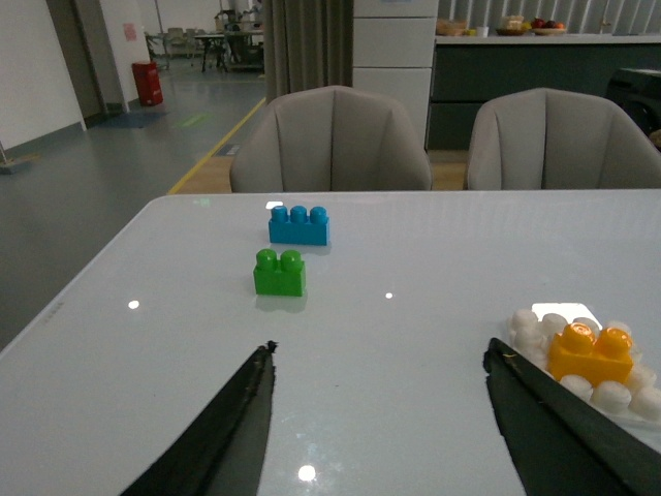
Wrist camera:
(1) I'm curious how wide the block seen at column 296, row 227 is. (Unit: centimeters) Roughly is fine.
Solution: 6
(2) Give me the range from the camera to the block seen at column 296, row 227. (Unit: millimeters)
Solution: 665
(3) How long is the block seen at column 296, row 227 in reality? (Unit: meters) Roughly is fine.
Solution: 0.10
